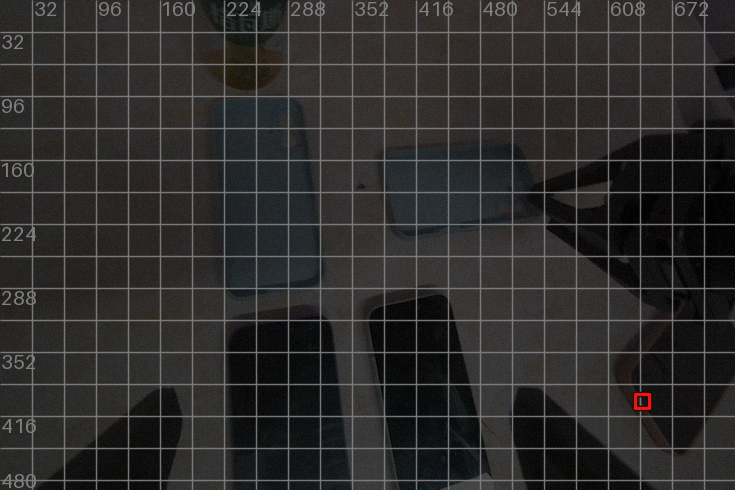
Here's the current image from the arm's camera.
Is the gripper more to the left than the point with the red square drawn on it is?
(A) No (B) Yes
(B) Yes
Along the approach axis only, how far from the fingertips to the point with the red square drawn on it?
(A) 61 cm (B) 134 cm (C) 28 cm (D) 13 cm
(D) 13 cm
